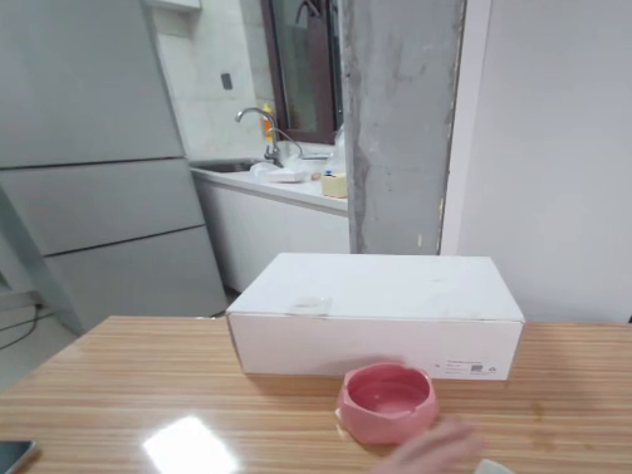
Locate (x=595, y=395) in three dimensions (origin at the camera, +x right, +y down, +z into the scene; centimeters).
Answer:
(33.8, 25.4, 39.2)

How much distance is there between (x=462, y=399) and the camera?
41.4cm

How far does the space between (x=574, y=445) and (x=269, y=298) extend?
0.40 m

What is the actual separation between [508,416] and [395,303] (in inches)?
8.40

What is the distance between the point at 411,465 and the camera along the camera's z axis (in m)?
0.23

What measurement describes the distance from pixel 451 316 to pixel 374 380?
0.432 ft

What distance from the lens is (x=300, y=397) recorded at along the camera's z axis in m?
0.47

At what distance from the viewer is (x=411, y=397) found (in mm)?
420

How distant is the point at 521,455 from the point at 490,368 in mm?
130

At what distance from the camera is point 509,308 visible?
16.33 inches

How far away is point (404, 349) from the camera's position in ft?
1.45

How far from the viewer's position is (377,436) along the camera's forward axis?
357 mm

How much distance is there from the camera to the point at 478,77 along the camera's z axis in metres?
0.66

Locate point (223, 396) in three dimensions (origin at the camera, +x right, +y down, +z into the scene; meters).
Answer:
(-0.112, 0.264, 0.487)

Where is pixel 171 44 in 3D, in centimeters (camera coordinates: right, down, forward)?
(-72.5, -132.9, 251.5)

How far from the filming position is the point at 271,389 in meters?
0.48

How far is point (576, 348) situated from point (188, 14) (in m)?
2.62

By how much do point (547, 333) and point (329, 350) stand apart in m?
0.34
